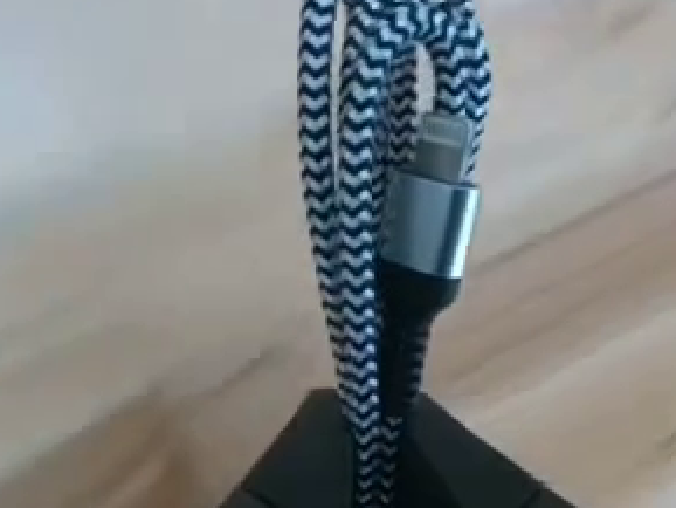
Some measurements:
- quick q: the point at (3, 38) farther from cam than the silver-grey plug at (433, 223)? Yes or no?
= Yes.
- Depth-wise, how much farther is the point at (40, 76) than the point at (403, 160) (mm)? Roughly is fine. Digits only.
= 61
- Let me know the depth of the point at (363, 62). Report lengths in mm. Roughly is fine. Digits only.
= 89
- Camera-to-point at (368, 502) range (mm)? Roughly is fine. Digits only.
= 96
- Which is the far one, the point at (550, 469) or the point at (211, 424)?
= point at (550, 469)
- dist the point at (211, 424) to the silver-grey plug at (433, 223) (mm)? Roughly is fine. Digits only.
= 94
